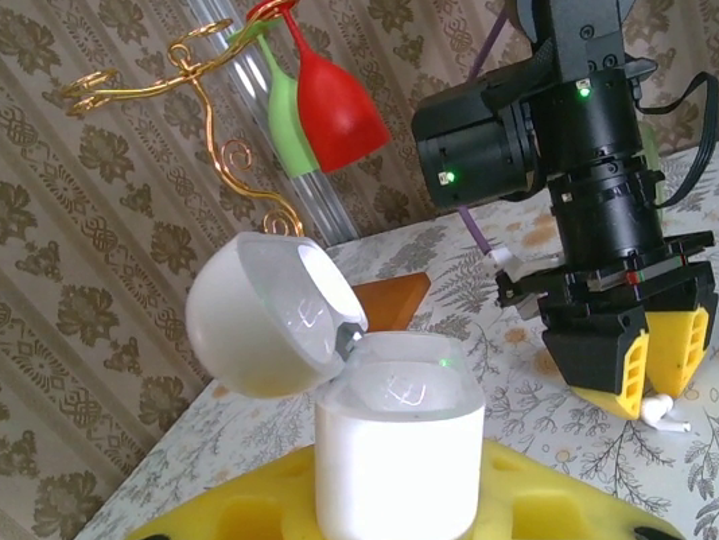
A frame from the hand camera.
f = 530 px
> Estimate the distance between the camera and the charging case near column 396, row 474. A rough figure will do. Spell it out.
six centimetres
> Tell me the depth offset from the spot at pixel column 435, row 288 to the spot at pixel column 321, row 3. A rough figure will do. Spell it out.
fifteen centimetres
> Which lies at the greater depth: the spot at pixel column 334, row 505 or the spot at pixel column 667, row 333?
the spot at pixel column 667, row 333
